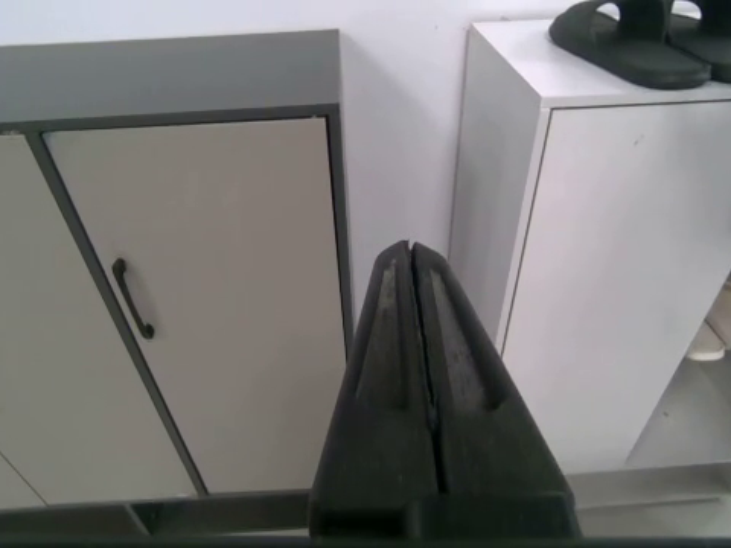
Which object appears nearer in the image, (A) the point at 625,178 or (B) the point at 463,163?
(A) the point at 625,178

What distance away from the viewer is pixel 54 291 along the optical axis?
19.65 inches

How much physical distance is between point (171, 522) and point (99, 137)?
61.3 centimetres

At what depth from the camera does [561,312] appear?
571 millimetres

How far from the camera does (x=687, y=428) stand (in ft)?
2.52

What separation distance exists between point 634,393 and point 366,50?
22.76 inches

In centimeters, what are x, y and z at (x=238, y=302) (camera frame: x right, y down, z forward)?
(-13.2, 2.9, 52.0)

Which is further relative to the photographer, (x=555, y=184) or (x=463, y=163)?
(x=463, y=163)

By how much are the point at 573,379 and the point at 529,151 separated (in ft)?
1.10

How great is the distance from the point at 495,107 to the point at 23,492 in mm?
803

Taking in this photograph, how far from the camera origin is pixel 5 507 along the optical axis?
0.72m

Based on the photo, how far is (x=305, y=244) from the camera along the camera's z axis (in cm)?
48.6

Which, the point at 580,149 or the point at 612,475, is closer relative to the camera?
the point at 580,149

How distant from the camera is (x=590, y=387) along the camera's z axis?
65.8 cm

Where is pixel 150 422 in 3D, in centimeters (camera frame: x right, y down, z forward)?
(-26.8, 18.5, 61.8)

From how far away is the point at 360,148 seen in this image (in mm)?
709

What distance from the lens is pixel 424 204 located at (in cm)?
77.2

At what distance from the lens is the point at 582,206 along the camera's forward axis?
487 mm

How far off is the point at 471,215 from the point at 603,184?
216 millimetres

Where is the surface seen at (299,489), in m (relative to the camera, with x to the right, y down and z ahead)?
(-0.099, 0.320, 0.737)

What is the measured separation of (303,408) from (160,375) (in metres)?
0.17
